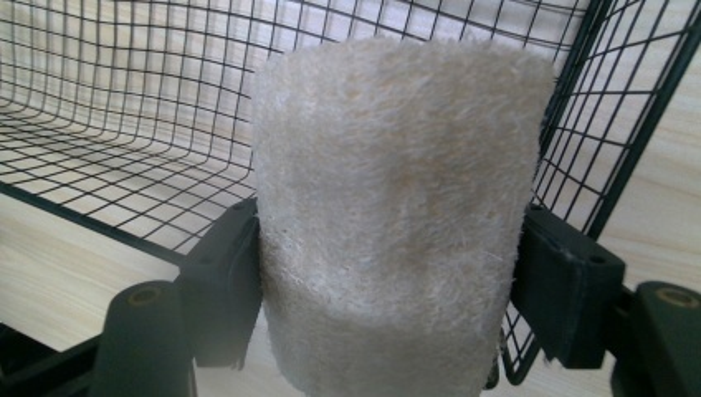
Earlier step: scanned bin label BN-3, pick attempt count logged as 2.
Compute the depth of the fuzzy roll at (389, 215) in camera coordinates. Tell me briefly. Somewhere near 62 mm.
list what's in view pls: Gripper jaws, fuzzy off-white roll, wire mesh basket, light wood-look surface
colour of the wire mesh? Black or very dark
Are the camera and the spot at (536, 248) more than 36 mm apart? Yes
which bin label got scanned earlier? BN-3
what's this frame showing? A wrist-camera view of a gripper holding a fuzzy off-white cylindrical object over a wire mesh basket on a light wood-look surface.
Does the spot at (257, 366) sit beyond the 100 mm mark from the camera? Yes
